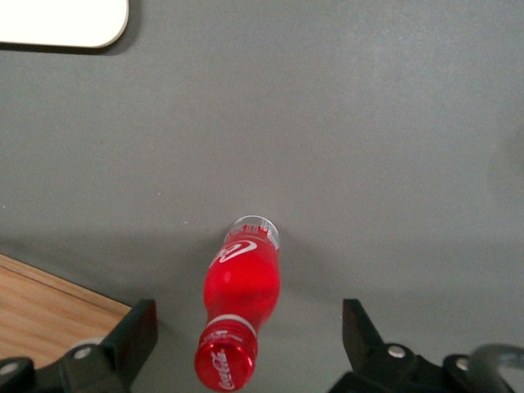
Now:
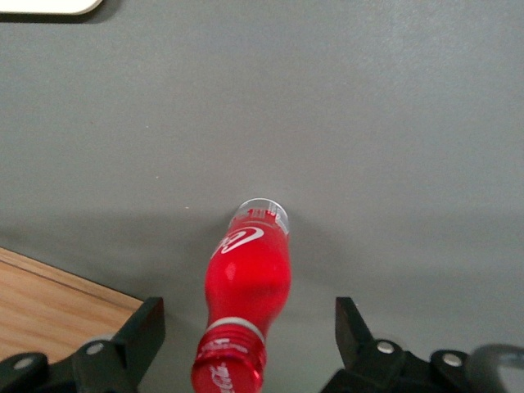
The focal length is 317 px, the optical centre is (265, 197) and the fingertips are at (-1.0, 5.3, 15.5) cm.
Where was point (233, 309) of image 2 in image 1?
[229, 308]
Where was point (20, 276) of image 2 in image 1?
[25, 283]
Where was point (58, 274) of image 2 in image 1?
[60, 283]
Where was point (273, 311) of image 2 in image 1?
[264, 312]
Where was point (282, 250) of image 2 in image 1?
[273, 262]
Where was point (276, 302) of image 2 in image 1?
[267, 305]
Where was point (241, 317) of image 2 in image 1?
[236, 314]
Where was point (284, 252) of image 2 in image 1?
[275, 263]
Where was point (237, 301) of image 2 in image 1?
[233, 302]
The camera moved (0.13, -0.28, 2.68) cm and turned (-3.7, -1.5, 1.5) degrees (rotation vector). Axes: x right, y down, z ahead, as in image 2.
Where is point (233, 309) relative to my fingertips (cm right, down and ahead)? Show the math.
Same point in image 1: (229, 308)
Lens distortion: small
Corrected for the turn = (229, 308) rotated by (3.7, 1.5, -1.5) degrees = (241, 286)
Shift in y = 286 − 309 = -23 px
Pixels from centre = 286 − 197 = 89 px
Depth = (focal length × move down − pixels from centre × move ahead) / shift = (317 × (-0.28) − 89 × 2.68) / (-23) = (-88.76 − 238.52) / (-23) = -327.28 / (-23) = 14.2 cm
Right of the camera = (x − centre x) × depth / focal length = (233 − 265) × 14.2 / 317 = -1.4 cm
Down from the camera = (y − centre y) × depth / focal length = (309 − 197) × 14.2 / 317 = 5.0 cm
Offset = (right, down, depth) − fingertips = (-1.4, 5.0, 14.2) − (-1.0, 5.3, 15.5) = (-0.4, -0.3, -1.3) cm
Between the fingers? yes
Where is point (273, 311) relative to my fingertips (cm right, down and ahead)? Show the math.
Same point in image 1: (264, 312)
Lens distortion: small
Corrected for the turn = (264, 312) rotated by (3.7, 1.5, -1.5) degrees = (275, 289)
Shift in y = 289 − 311 = -22 px
Pixels from centre = 289 − 197 = 92 px
Depth = (focal length × move down − pixels from centre × move ahead) / shift = (317 × (-0.28) − 92 × 2.68) / (-22) = (-88.76 − 246.56) / (-22) = -335.32 / (-22) = 15.2 cm
Right of the camera = (x − centre x) × depth / focal length = (273 − 265) × 15.2 / 317 = 0.4 cm
Down from the camera = (y − centre y) × depth / focal length = (311 − 197) × 15.2 / 317 = 5.5 cm
Offset = (right, down, depth) − fingertips = (0.4, 5.5, 15.2) − (-1.0, 5.3, 15.5) = (1.4, 0.2, -0.3) cm
Between the fingers? yes
